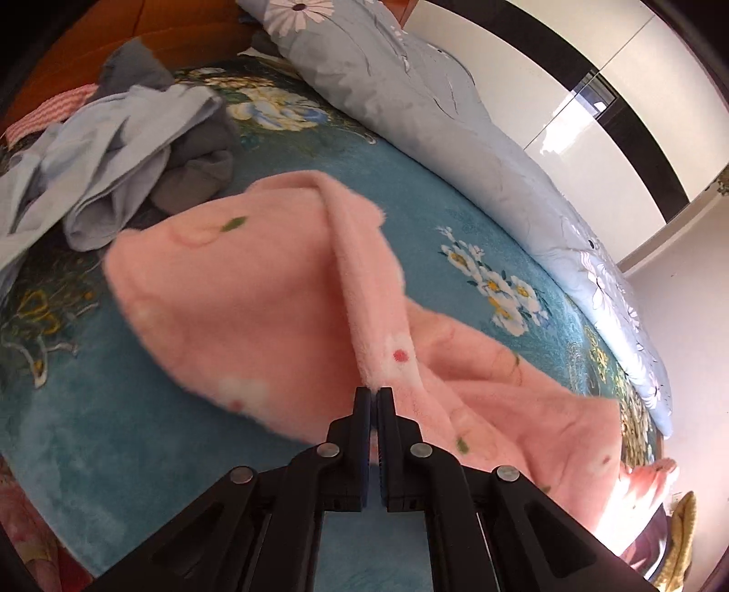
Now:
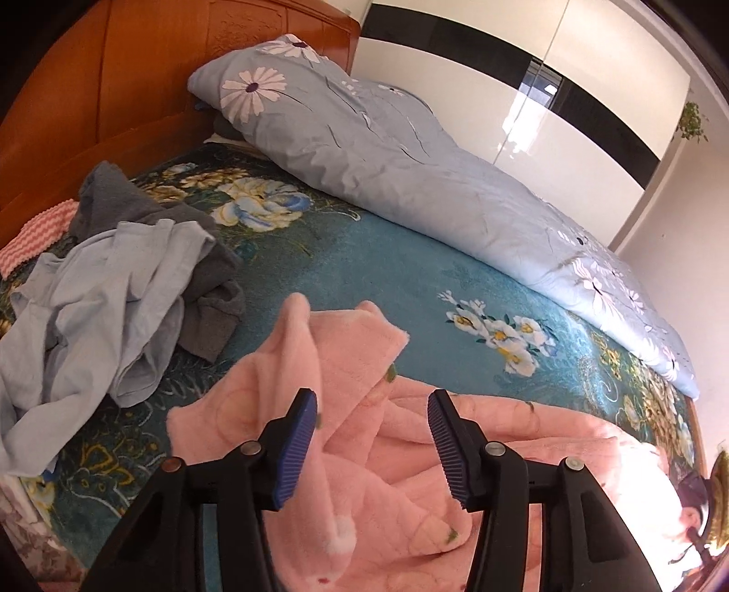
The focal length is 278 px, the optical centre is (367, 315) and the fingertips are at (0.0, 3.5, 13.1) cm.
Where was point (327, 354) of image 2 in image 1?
[291, 208]
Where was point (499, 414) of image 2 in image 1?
[480, 351]
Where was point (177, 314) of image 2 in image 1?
[158, 165]
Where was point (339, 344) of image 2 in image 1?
[306, 204]
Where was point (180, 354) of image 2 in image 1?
[150, 211]
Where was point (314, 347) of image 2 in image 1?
[282, 201]
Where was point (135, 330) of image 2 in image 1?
[111, 167]
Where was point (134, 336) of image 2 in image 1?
[108, 172]
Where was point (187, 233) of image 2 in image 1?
[192, 94]
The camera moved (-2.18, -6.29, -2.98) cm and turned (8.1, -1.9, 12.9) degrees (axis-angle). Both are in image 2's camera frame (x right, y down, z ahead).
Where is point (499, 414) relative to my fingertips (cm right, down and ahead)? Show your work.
In image 1: (480, 351)
Lens distortion: too large to triangulate
Estimated depth ~ 24.7 cm
Right of the camera ~ 13.4 cm
Down from the camera ~ 10.1 cm
From the fingertips = (right, down, depth) - fingertips = (13.4, 10.1, 24.7) - (0.0, 3.5, 13.1) = (13.4, 6.6, 11.6) cm
If I closed now, would that point be between the fingertips? no
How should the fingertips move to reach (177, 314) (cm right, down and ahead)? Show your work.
In image 1: (158, 165)
Lens distortion: too large to triangulate
Estimated depth ~ 21.3 cm
Right of the camera ~ -17.6 cm
Down from the camera ~ -0.1 cm
From the fingertips = (right, down, depth) - fingertips = (-17.6, -0.1, 21.3) - (0.0, 3.5, 13.1) = (-17.6, -3.6, 8.2) cm
If I closed now, would that point be between the fingertips? no
